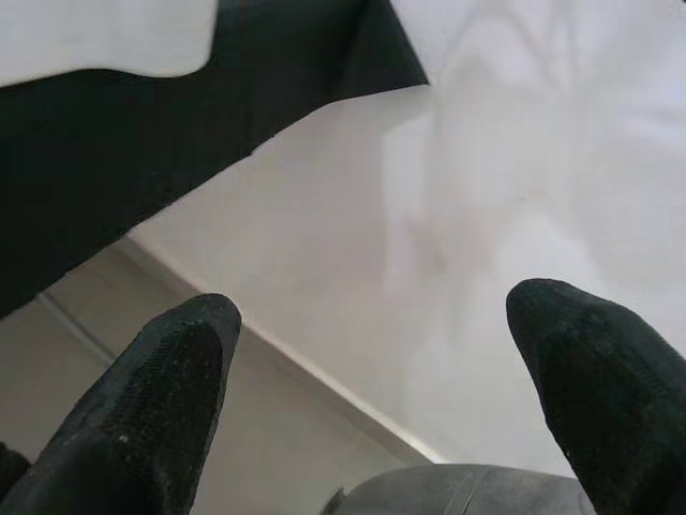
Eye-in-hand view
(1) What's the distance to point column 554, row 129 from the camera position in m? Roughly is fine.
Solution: Around 0.41 m.
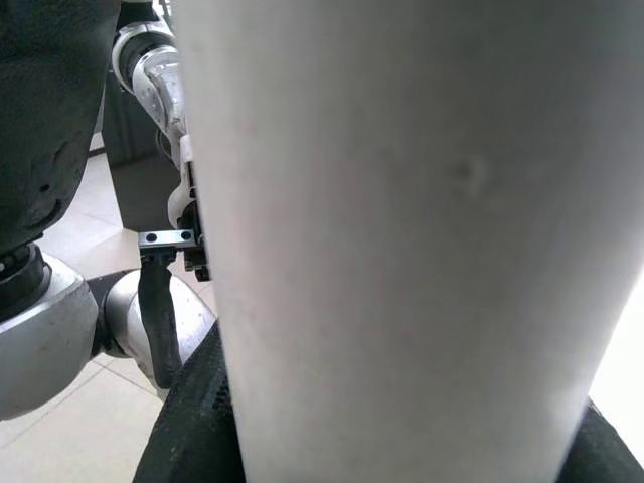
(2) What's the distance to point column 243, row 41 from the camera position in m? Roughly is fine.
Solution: Around 0.04 m.
